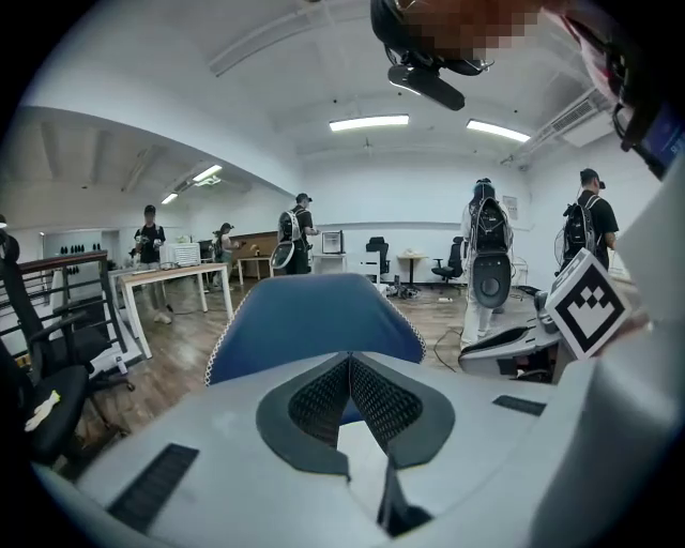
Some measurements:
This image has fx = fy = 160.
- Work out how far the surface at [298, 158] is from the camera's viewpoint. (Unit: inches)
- The camera is 124.1 in from the surface at [298, 158].
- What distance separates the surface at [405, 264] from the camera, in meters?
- Roughly 3.451 m.
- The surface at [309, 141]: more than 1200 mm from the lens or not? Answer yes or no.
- yes
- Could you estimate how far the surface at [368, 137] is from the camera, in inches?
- The surface at [368, 137] sits about 105.0 in away.
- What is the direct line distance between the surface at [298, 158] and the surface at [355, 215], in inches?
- Close to 74.4 in.
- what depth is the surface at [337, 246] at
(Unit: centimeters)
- About 332.8 cm from the camera.
